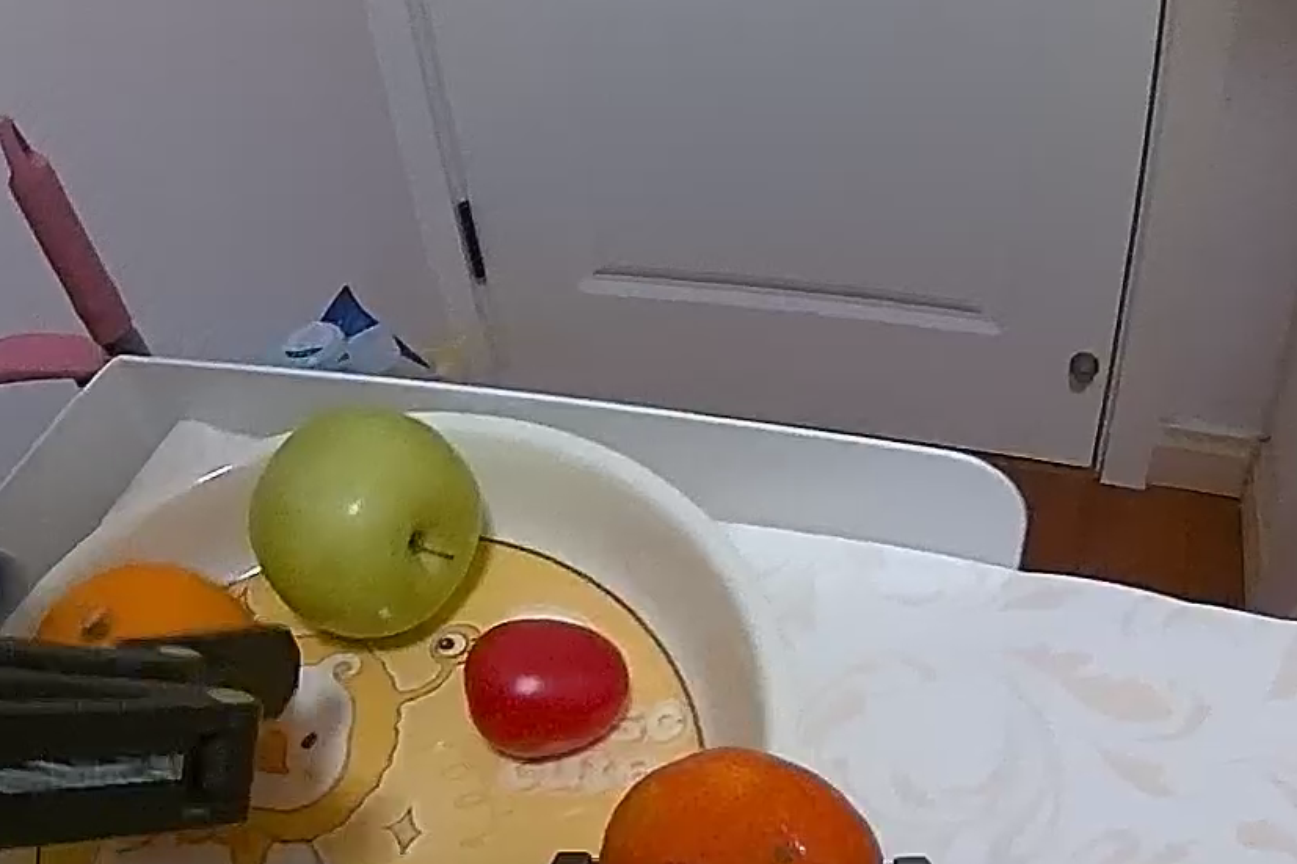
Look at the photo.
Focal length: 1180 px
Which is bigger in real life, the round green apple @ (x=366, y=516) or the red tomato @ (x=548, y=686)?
The round green apple.

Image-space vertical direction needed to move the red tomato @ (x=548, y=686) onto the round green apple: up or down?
Up.

